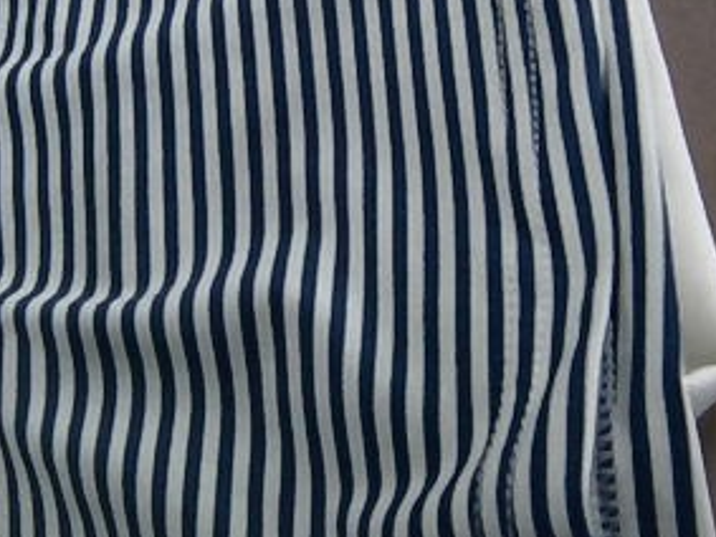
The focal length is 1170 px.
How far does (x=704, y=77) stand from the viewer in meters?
0.243

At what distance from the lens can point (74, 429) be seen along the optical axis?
243mm

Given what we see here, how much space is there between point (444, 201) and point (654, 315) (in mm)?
49

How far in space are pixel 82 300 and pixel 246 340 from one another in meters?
0.039

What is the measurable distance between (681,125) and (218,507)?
0.396ft

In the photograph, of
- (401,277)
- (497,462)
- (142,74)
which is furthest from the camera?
(142,74)

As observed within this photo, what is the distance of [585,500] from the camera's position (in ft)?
0.672

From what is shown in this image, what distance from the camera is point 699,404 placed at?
0.705 ft

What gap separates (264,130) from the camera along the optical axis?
0.256 meters

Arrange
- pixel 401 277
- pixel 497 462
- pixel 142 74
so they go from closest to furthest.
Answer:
pixel 497 462, pixel 401 277, pixel 142 74

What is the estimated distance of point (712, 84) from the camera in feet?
0.795

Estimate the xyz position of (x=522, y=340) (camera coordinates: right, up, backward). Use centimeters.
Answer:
(3.1, -1.3, -22.4)

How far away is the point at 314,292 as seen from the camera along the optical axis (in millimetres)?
239

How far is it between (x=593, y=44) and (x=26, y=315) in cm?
13.2

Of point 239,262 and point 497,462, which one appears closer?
point 497,462

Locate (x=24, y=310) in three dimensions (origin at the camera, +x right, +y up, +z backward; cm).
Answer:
(-7.3, -0.9, -25.1)

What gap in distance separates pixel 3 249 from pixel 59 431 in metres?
0.047

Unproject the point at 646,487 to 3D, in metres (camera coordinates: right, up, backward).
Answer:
(0.050, -0.038, -0.211)

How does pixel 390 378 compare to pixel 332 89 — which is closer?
pixel 390 378

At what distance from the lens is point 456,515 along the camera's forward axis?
21.3 cm

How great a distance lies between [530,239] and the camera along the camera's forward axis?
23.1 cm

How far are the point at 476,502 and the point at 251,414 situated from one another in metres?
0.051

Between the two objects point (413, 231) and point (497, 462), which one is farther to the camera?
point (413, 231)
